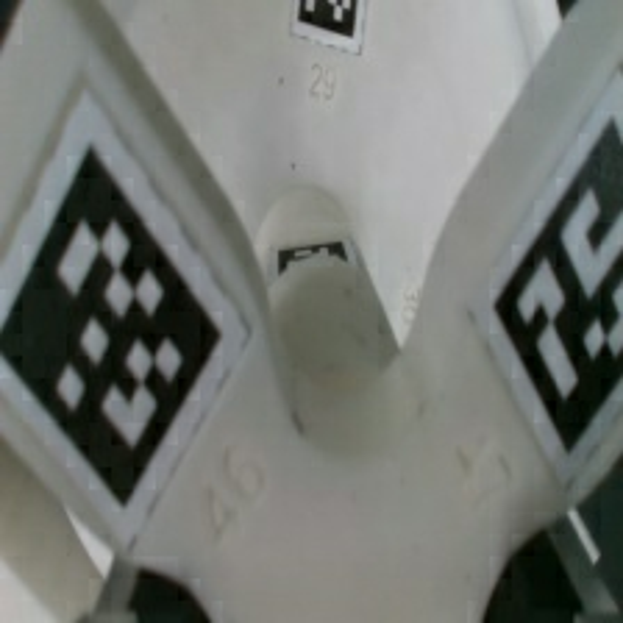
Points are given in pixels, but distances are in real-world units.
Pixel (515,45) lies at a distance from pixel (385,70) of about 5cm.
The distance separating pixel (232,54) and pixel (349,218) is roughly 5cm.
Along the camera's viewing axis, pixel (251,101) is 16cm out.
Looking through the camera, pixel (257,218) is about 16cm away.
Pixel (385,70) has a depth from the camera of 16cm.
